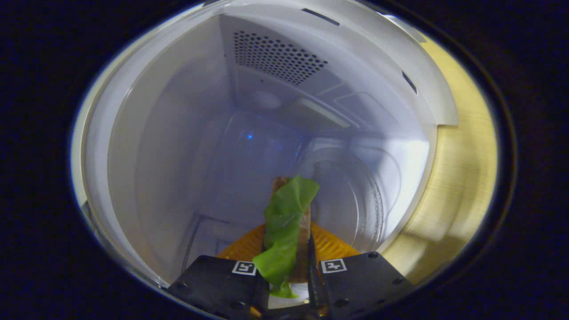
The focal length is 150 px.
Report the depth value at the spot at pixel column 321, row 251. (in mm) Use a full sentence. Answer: The distance from the camera to the spot at pixel column 321, row 251 is 81 mm.
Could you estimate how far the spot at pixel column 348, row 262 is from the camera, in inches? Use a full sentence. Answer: The camera is separated from the spot at pixel column 348, row 262 by 2.2 in.
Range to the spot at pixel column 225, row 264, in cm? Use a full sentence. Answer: In this image, the depth of the spot at pixel column 225, row 264 is roughly 5.6 cm.
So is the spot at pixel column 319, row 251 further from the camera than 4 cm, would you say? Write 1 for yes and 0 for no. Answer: 1
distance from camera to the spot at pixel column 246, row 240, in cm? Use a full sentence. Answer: The spot at pixel column 246, row 240 appears at a camera distance of 9.7 cm.
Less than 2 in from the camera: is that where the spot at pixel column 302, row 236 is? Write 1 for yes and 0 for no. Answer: 0
